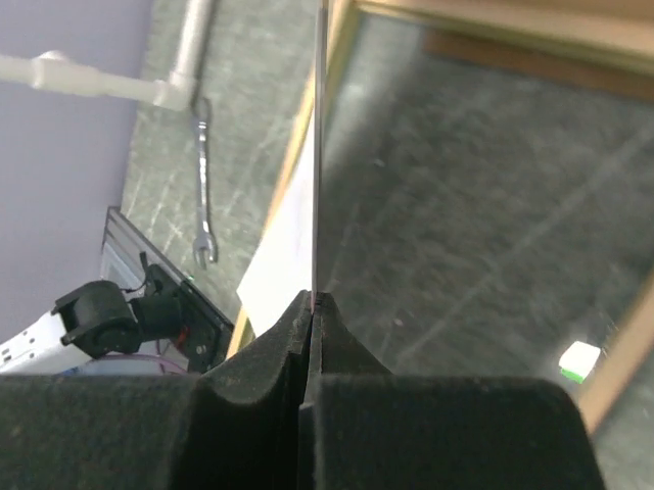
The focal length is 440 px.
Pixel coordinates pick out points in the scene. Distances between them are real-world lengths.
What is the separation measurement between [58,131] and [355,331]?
591mm

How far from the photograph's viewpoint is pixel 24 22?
2.012 feet

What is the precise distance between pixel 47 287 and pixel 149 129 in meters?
0.36

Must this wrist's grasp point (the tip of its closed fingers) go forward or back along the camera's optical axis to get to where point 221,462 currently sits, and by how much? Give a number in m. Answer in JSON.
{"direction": "back", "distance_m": 0.107}

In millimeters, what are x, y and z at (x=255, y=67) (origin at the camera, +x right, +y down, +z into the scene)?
(-83, -206, 515)

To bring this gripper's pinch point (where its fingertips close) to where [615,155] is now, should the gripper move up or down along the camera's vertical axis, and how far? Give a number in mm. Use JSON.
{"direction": "up", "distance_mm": 74}

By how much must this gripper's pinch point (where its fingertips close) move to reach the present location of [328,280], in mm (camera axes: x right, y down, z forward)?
(5, 17, 295)

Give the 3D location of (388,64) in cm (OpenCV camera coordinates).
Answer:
(5.4, -15.8, 38.6)

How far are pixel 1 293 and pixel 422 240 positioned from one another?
748mm

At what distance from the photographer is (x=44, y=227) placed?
752 millimetres

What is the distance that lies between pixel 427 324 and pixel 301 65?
0.29 meters

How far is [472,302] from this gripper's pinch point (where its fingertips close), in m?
0.23

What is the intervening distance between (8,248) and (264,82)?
541mm

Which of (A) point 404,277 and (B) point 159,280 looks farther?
(B) point 159,280

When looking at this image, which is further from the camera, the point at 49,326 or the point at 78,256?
the point at 78,256

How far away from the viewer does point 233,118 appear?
54.8 cm

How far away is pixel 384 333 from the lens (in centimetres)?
39.9

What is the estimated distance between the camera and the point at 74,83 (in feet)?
1.64

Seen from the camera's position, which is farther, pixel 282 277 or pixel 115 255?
pixel 115 255

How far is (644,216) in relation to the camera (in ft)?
0.86

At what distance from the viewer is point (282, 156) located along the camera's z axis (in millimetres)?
487

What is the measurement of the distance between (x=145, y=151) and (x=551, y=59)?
0.61m

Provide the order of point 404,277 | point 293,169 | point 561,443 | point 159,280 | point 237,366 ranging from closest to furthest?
1. point 561,443
2. point 237,366
3. point 404,277
4. point 293,169
5. point 159,280

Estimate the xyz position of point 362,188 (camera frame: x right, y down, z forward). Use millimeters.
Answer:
(33, -53, 411)

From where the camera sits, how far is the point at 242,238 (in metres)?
0.54

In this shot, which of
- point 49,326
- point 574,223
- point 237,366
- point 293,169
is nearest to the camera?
point 237,366

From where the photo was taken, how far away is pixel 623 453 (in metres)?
0.27
